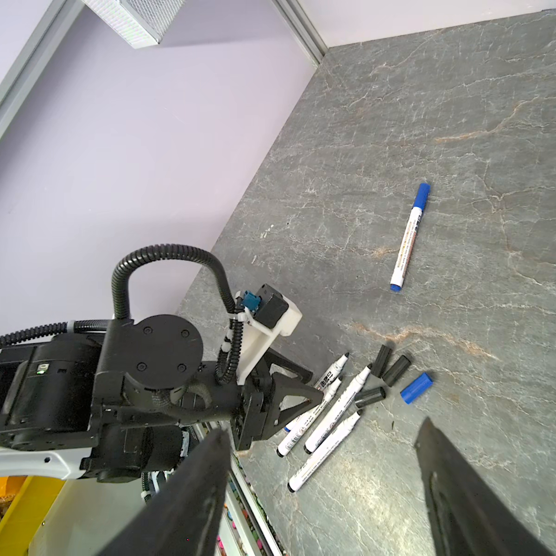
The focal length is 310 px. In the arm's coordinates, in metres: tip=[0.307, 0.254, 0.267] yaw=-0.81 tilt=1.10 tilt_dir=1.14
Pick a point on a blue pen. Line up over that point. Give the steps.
Blue pen: at (409, 236)
Where the gripper would land: (490, 449)
Offset right in the picture ≈ -0.036 m
Offset up in the picture ≈ 0.221 m
Picture right, in the arm's axes = (cos(yaw), sin(yaw)) = (cos(-0.81), sin(-0.81)) = (0.689, -0.724)
Picture up, in the arm's axes = (-sin(yaw), cos(yaw)) = (0.724, 0.689)
Move = offset right * picture right + offset up * picture up = -0.036 * (0.689, -0.724) + 0.221 * (0.724, 0.689) = (0.135, 0.178) m
Target = tip + move = (0.307, 0.254) + (0.135, 0.178) = (0.442, 0.432) m
Distance to move = sqrt(0.135^2 + 0.178^2) = 0.223 m
Lined up before the move (within 0.02 m)? 0.223 >= 0.02, so no
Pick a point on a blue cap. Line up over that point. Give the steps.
Blue cap: at (413, 390)
Where the gripper would land: (490, 449)
Offset right in the picture ≈ -0.059 m
Offset up in the picture ≈ 0.051 m
Picture right, in the arm's axes = (cos(yaw), sin(yaw)) = (cos(-0.81), sin(-0.81)) = (0.689, -0.724)
Picture up, in the arm's axes = (-sin(yaw), cos(yaw)) = (0.724, 0.689)
Move = offset right * picture right + offset up * picture up = -0.059 * (0.689, -0.724) + 0.051 * (0.724, 0.689) = (-0.004, 0.078) m
Target = tip + move = (0.307, 0.254) + (-0.004, 0.078) = (0.303, 0.332) m
Distance to move = sqrt((-0.004)^2 + 0.078^2) = 0.078 m
Lined up before the move (within 0.02 m)? 0.078 >= 0.02, so no
